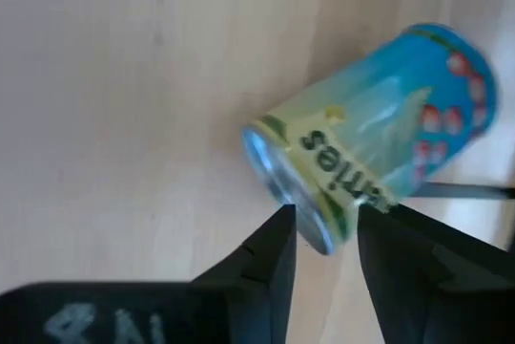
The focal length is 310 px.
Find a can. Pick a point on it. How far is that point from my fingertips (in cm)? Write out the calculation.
Where the fingertips would meet: pixel (322, 222), depth ≈ 10.9 cm
Can: pixel (346, 147), depth ≈ 10.1 cm
Forward = object depth − fingertip depth = 10.1 − 10.9 = -0.8 cm
Right of the fingertips ≈ 0.7 cm
Down from the fingertips ≈ -2.6 cm
Straight-line distance = √(forward² + right² + down²) = √((-0.8)² + 0.7² + (-2.6)²) = 2.8 cm
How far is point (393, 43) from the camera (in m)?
0.124
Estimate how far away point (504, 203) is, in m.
0.272
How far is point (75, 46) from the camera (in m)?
0.118
